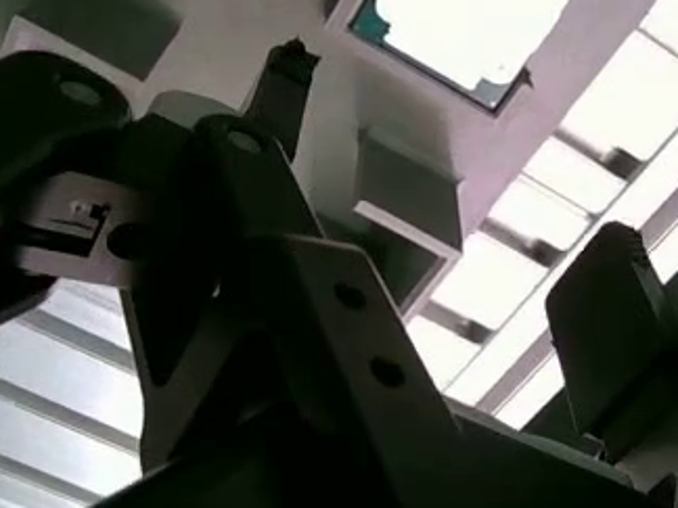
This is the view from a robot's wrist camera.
true distance the point at (97,216) to the point at (9,195): 1.5 cm.
depth of the point at (461,431): 7.9 cm.
more distant: the point at (409,103) or the point at (9,195): The point at (409,103).
nearest pick (the point at (618,440), the point at (633,118)): The point at (618,440).
deeper object, the point at (233,486) vs the point at (97,216): The point at (97,216).
measured distance the point at (633,118) to the point at (461,431): 19.1 cm.
